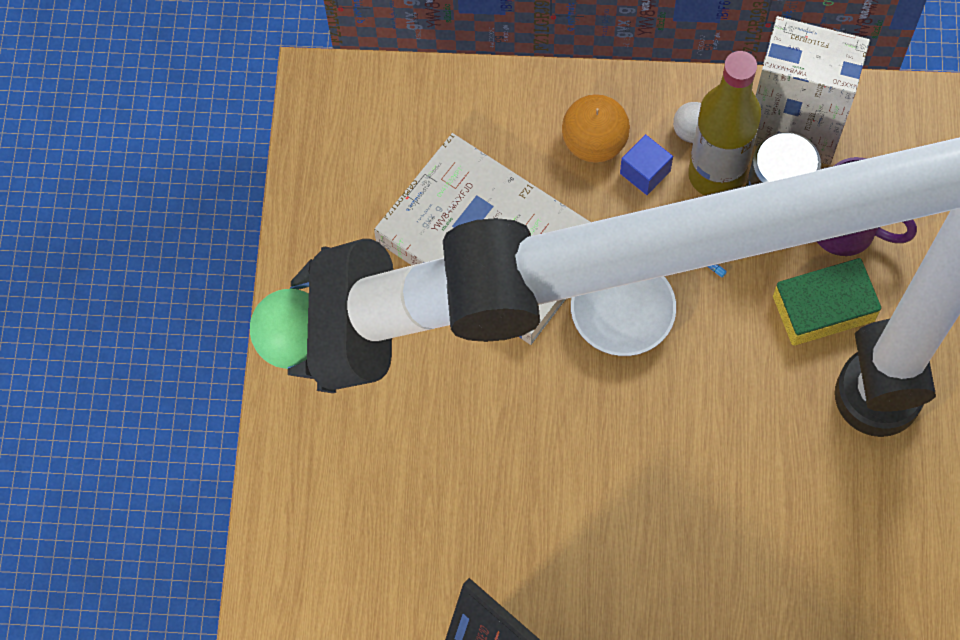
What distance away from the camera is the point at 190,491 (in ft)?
8.607

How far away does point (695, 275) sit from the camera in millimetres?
1914

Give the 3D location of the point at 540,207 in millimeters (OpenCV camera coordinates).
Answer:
(62, -115, 1911)

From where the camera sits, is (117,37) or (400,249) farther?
(117,37)

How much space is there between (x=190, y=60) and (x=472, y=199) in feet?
3.565

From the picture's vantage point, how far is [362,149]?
197.4cm

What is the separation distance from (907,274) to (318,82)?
25.69 inches

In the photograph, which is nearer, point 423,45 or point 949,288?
point 949,288

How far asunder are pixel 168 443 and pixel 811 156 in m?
1.174

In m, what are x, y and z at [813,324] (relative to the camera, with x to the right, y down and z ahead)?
(0.331, 0.004, 1.854)

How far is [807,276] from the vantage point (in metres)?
1.872

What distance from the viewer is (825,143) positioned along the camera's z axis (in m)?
1.916

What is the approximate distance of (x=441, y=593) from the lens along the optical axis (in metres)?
1.801

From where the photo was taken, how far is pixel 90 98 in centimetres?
285.2

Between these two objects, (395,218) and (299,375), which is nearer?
(299,375)

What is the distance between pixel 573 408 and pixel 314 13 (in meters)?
1.227

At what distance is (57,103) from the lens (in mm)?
2850
